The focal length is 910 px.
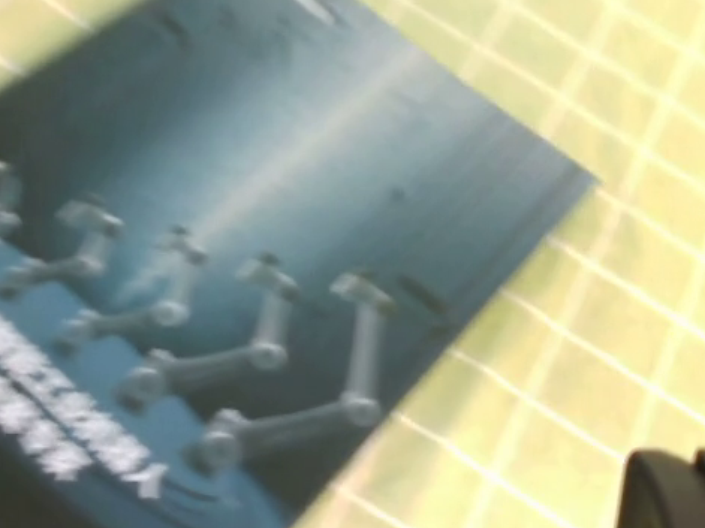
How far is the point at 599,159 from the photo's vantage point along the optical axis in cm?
44.6

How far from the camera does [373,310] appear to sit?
37.5cm

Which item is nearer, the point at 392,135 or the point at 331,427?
the point at 331,427

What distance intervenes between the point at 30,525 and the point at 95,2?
0.23 metres

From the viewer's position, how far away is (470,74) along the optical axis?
449 millimetres

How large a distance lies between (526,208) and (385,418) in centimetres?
12.5

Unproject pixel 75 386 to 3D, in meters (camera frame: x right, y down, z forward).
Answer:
(-0.101, 0.045, 0.331)

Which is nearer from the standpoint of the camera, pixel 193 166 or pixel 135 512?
pixel 135 512

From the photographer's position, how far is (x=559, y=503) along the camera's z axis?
0.36 meters

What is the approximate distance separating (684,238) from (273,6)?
0.22 metres

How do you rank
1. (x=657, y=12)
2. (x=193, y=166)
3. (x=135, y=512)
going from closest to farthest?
(x=135, y=512) → (x=193, y=166) → (x=657, y=12)

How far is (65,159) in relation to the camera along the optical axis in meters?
0.37

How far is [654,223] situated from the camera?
43.7 cm

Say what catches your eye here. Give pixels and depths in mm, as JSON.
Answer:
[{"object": "book", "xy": [211, 256], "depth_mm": 367}]

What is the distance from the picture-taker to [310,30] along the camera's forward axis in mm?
431

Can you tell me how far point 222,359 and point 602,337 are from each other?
16.8 cm

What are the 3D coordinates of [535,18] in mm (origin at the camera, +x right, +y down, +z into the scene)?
(94, -127, 475)

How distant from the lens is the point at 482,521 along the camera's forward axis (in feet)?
1.15
